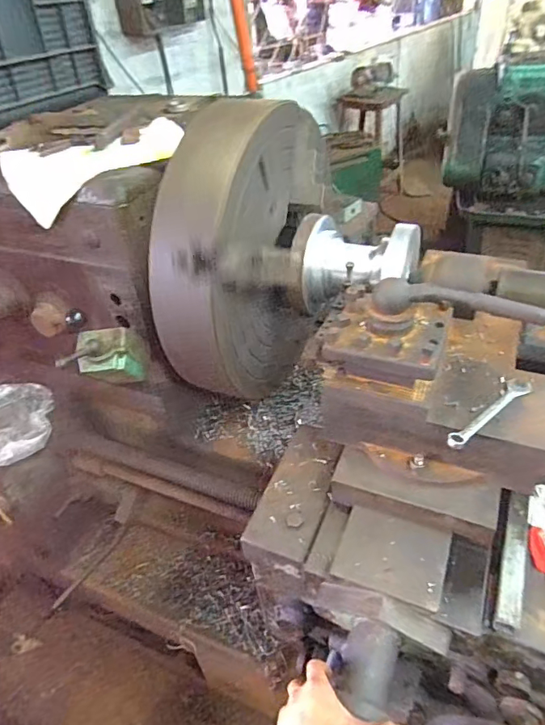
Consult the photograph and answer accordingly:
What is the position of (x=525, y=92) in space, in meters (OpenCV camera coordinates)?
(1.016, -1.085, 1.963)

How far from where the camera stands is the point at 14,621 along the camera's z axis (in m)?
1.39

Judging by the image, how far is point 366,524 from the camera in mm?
627

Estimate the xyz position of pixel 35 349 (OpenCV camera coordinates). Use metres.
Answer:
(-0.502, -0.027, 1.039)

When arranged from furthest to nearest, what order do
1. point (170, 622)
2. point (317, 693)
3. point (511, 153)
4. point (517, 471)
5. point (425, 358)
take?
point (511, 153), point (170, 622), point (517, 471), point (425, 358), point (317, 693)

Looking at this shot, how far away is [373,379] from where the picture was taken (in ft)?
2.07

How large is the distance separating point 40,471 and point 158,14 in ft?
6.39

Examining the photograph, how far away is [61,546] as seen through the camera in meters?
1.10

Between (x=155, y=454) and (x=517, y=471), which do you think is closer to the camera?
(x=517, y=471)

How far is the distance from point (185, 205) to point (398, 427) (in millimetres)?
402

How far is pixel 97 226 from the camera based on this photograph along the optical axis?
0.77 meters

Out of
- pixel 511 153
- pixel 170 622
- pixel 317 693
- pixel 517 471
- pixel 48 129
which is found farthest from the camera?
pixel 511 153

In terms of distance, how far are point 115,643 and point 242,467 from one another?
79.5 cm

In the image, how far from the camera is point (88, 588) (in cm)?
110.0

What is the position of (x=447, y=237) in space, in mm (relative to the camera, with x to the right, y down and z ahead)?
(910, -649, 2545)

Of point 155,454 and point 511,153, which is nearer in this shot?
point 155,454

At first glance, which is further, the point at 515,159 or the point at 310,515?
the point at 515,159

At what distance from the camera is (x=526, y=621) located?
56.0 centimetres

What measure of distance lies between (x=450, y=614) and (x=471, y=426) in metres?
0.22

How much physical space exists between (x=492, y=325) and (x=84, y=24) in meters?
1.05

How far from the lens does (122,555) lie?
45.02 inches

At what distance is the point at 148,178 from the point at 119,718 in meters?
1.26

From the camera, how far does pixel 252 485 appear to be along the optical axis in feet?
2.92
